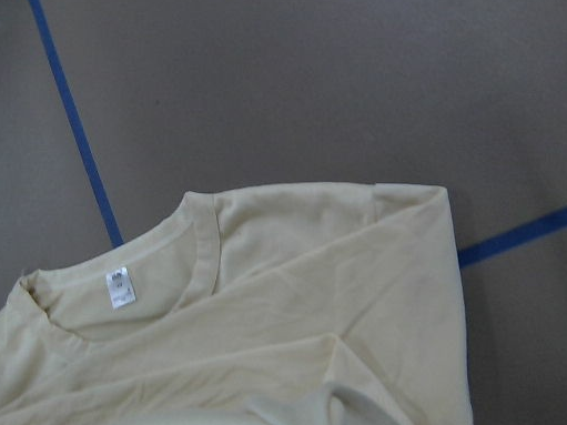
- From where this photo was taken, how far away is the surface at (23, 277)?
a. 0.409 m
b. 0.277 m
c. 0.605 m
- a
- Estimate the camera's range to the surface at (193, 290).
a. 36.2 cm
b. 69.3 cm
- a
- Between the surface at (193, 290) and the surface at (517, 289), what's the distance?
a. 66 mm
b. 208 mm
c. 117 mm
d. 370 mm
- b
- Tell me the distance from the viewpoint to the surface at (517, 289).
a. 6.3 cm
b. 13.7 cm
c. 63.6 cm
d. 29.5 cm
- d
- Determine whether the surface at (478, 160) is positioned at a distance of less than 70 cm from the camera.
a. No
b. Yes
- b
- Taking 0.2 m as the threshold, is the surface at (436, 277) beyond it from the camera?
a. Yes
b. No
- a
